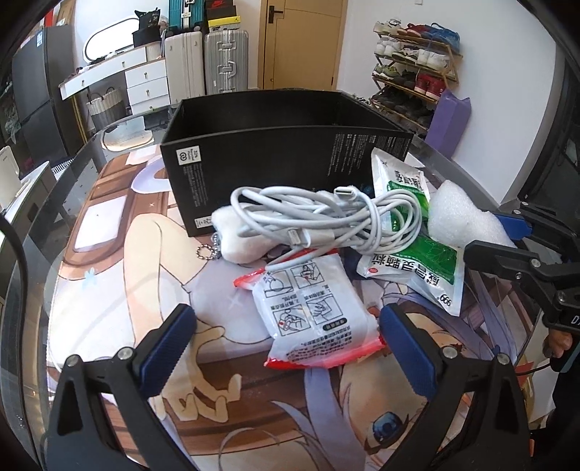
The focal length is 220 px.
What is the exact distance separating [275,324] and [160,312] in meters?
0.07

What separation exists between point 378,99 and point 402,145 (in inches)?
70.20

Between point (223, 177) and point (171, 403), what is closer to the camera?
point (171, 403)

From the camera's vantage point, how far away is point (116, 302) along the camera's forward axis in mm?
110

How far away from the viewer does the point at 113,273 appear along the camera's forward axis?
0.12 metres

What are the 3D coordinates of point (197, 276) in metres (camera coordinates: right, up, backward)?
(-0.057, -0.022, -0.131)

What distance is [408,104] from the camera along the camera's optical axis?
1.25 m

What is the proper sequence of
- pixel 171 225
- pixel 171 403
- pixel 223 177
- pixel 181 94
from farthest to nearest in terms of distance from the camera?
pixel 181 94 > pixel 171 225 > pixel 223 177 > pixel 171 403

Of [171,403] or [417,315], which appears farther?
[417,315]

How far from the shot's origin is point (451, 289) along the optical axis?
117mm

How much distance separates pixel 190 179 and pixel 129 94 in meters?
1.93

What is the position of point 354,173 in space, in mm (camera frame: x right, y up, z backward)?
(47, 49, -151)

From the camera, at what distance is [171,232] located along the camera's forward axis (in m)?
0.15

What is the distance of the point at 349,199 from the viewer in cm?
10.6

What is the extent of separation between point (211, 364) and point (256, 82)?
2492 mm

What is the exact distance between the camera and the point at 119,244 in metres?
0.14

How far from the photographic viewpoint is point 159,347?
7.0cm
